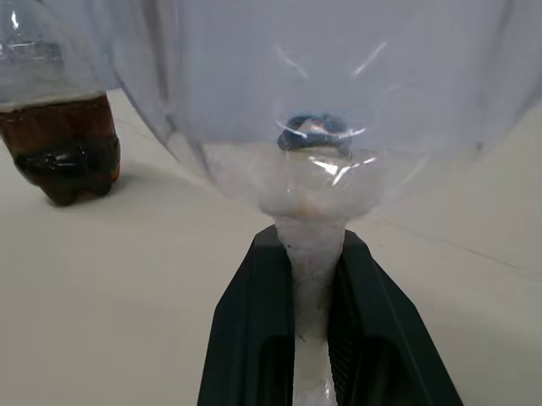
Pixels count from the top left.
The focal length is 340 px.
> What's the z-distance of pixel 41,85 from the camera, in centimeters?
21.5
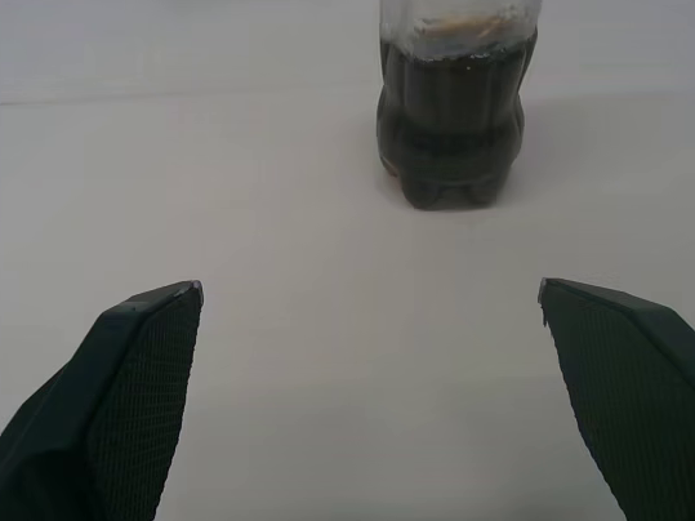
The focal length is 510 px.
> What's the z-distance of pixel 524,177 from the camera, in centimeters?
23.1
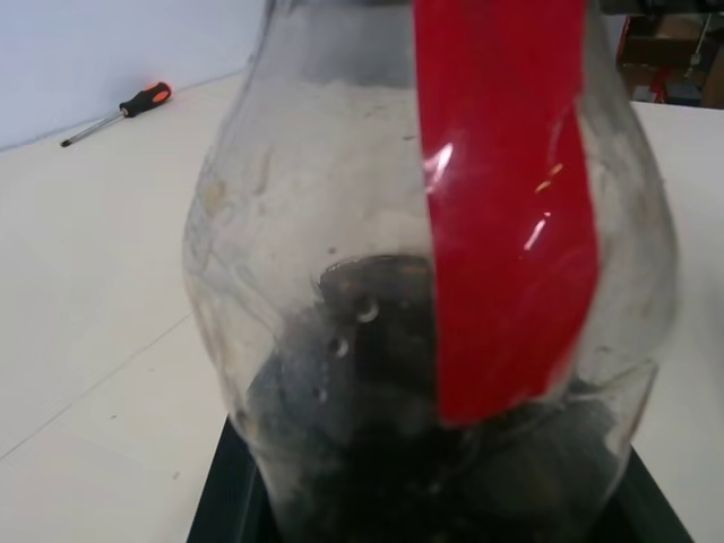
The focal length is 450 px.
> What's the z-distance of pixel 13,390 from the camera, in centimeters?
22.3
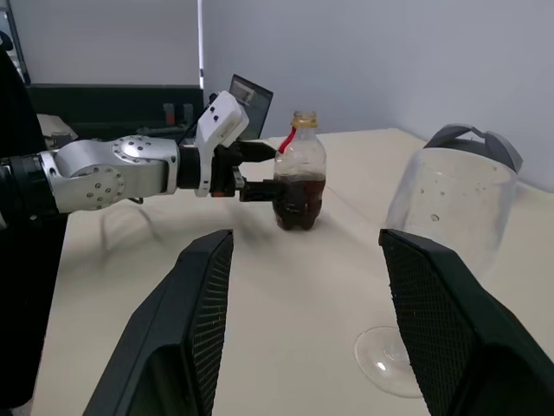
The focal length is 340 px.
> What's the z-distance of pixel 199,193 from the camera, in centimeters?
37.8
